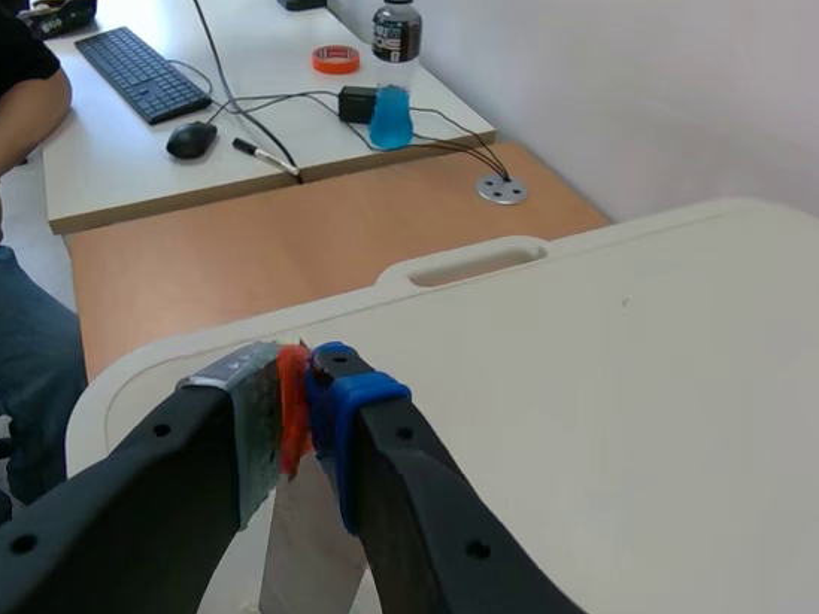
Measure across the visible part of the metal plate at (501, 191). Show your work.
True span ≈ 7.2 cm
Edge pixels: (478, 184), (527, 195)
Span in the image = √((527 − 478)² + (195 − 184)²) = 50 px
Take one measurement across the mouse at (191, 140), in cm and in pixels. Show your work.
True span ≈ 6.4 cm
Edge pixels: (169, 140), (212, 140)
Span in the image = 212 − 169 = 43 px
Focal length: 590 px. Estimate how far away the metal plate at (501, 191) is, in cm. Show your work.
Distance from the camera = focal length × true span / span in the image = 590 × 7.2 / 50 = 85.0 cm
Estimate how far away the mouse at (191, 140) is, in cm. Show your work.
Distance from the camera = focal length × true span / span in the image = 590 × 6.4 / 43 = 87.8 cm
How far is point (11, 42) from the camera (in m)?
0.856
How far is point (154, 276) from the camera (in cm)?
71.8
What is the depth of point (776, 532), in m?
0.268
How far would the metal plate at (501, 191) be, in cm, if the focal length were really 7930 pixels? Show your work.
Distance from the camera = focal length × true span / span in the image = 7930 × 7.2 / 50 = 1141.9 cm
